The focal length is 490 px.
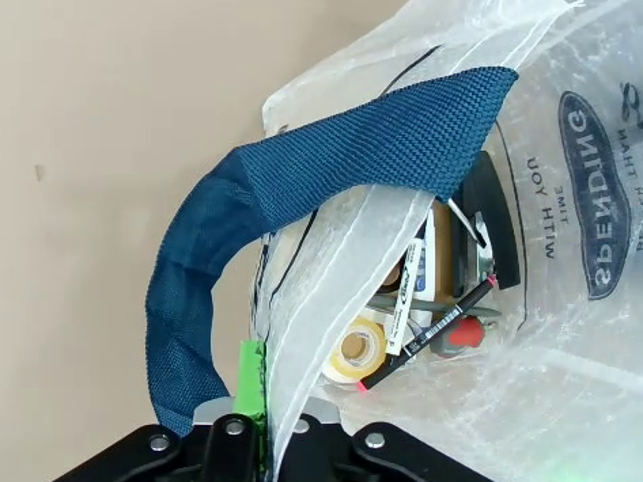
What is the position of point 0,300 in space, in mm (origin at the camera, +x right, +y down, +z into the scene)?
(-260, 49, 338)

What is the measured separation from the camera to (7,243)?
13.39 inches

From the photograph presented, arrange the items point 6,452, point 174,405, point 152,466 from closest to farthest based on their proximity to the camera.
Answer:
point 152,466, point 174,405, point 6,452

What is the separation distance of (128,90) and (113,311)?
18.0cm

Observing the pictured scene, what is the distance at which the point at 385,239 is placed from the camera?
0.371ft

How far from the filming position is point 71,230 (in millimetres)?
354

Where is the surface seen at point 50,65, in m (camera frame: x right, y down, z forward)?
(-0.223, -0.147, 0.347)

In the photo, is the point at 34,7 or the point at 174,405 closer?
the point at 174,405

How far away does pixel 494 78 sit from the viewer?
0.099 m

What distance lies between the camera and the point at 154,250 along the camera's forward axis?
1.214ft

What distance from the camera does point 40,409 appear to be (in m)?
0.344

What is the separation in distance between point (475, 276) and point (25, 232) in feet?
1.091

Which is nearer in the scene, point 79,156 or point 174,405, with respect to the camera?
point 174,405

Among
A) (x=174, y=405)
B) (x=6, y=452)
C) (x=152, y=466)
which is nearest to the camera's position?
(x=152, y=466)

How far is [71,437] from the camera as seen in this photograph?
35.1cm

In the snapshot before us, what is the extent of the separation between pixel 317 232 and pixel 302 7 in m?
0.332

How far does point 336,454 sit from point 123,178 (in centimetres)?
32.4

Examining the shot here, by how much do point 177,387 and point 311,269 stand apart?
71 millimetres

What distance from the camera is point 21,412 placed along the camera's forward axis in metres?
0.340

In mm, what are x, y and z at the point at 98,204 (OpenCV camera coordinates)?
(-176, -29, 359)

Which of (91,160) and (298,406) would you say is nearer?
(298,406)

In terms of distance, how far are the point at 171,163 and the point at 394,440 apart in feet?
1.057

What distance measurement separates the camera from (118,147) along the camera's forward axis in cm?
36.3
